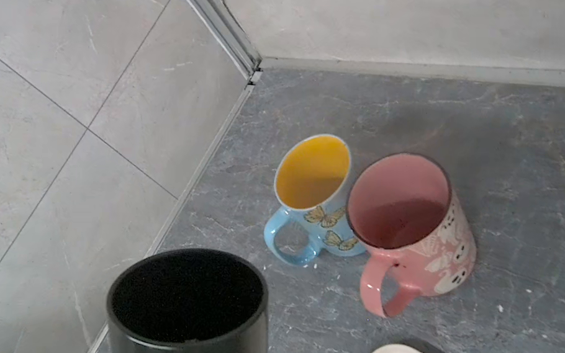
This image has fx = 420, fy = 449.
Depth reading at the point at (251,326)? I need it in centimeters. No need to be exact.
About 18cm.

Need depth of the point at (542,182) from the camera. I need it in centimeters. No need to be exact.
About 44cm.

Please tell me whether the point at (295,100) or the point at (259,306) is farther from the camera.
The point at (295,100).

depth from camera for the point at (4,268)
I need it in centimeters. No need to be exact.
About 57cm.

